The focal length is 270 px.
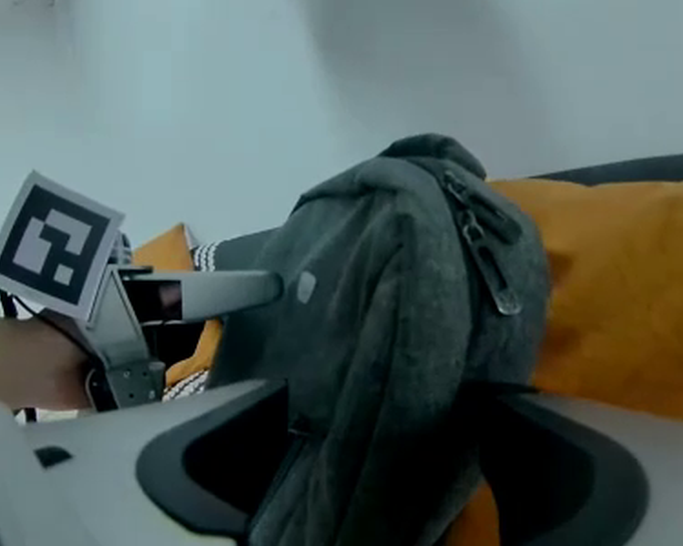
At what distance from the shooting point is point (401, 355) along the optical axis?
0.324ft

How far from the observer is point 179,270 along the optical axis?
868 millimetres

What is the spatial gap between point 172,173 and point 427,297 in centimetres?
97.8

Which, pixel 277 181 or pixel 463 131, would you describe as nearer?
pixel 463 131

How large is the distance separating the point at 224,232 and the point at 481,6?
783 millimetres

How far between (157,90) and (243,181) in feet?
1.461

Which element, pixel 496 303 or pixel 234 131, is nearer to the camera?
pixel 496 303

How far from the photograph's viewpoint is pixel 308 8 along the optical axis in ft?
1.020

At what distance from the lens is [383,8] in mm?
261

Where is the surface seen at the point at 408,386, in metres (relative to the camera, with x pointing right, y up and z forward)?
(0.024, -0.043, 0.097)

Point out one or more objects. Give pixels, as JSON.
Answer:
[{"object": "backpack", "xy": [377, 408]}]

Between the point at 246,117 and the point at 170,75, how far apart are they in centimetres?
34.4

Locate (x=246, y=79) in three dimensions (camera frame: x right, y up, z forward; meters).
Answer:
(-0.192, 0.366, 0.449)

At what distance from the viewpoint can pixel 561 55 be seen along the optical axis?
183mm

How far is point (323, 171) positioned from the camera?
462 mm

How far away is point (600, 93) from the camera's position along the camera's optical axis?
179 millimetres

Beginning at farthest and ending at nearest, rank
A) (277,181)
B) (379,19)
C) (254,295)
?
(277,181) > (379,19) > (254,295)

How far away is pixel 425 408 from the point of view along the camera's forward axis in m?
0.096
